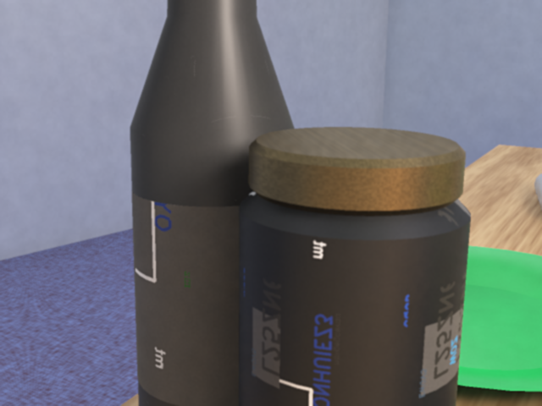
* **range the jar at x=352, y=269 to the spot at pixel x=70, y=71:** 9 ft
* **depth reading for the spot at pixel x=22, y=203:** 9 ft
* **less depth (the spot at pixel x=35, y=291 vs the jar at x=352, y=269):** The jar at x=352, y=269
